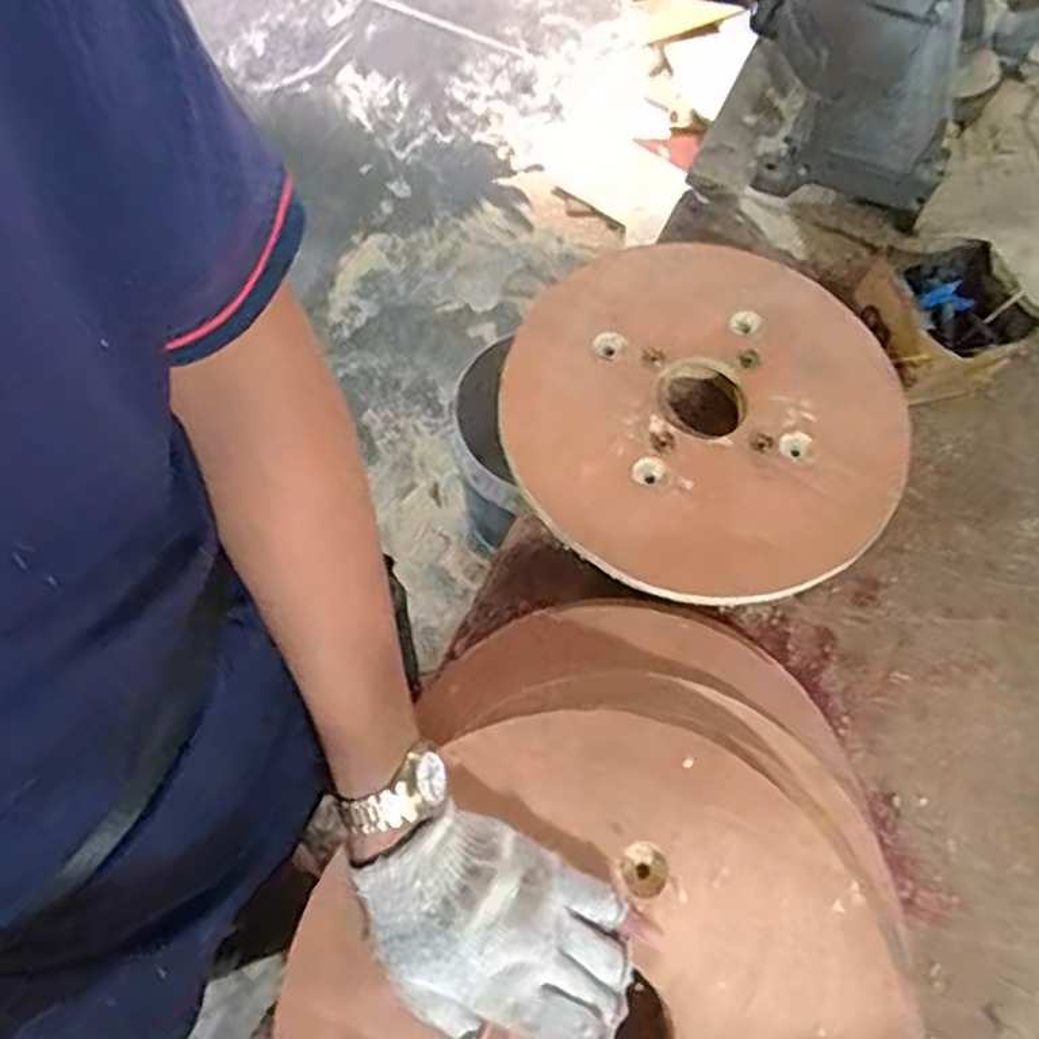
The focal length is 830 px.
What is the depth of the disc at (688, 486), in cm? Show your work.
Opposite edges: (499, 423), (911, 423)
Real size ~ 33.4 cm
Size in pixels = 911 - 499 = 412 px
Depth = focal length * real size / size in pixels = 830 * 33.4 / 412 = 67.3 cm
